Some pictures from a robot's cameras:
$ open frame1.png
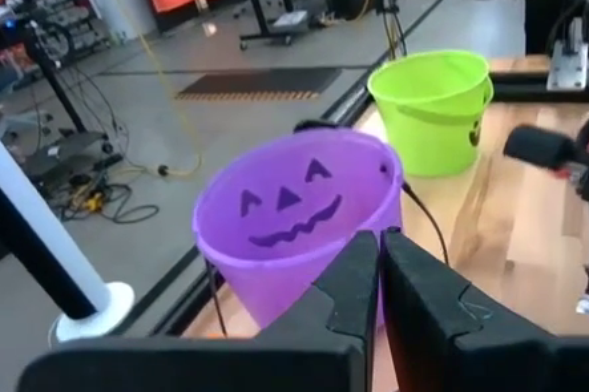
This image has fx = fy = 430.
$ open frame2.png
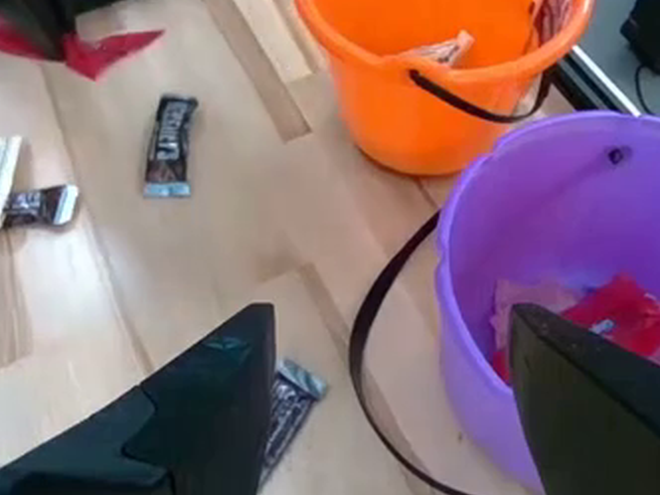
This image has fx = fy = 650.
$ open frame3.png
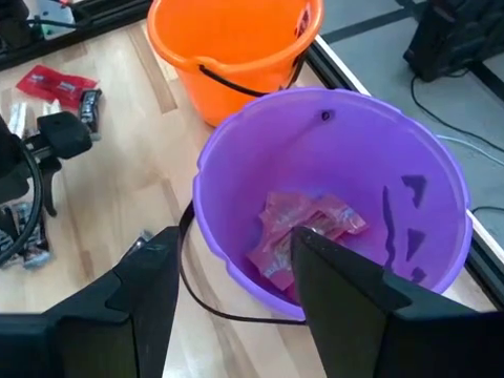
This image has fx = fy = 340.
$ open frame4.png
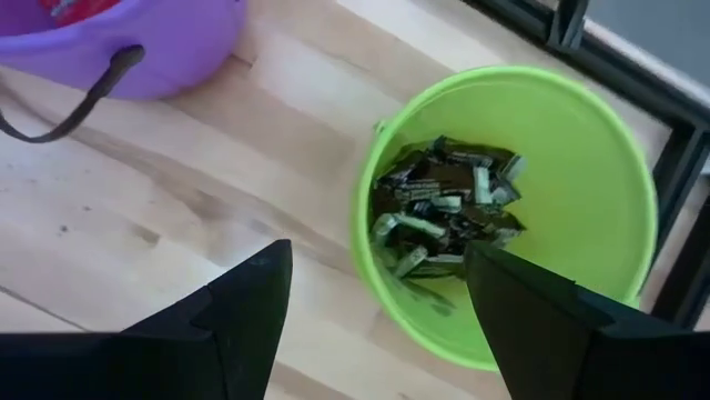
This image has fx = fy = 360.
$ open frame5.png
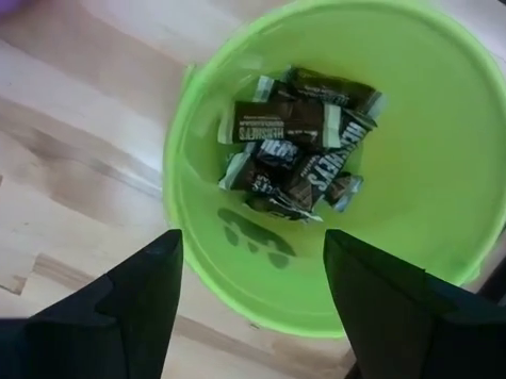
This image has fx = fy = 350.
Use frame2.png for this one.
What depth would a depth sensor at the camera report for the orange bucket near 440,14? Approximately 18.1 in
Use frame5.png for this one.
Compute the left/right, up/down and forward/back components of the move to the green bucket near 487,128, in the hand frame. 3.9 in right, 1.1 in up, 2.1 in forward
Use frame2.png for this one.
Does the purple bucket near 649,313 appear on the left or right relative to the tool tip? Right
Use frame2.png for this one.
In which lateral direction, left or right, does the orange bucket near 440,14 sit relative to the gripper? Right
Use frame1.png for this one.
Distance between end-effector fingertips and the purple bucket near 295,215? Approximately 13.6 in
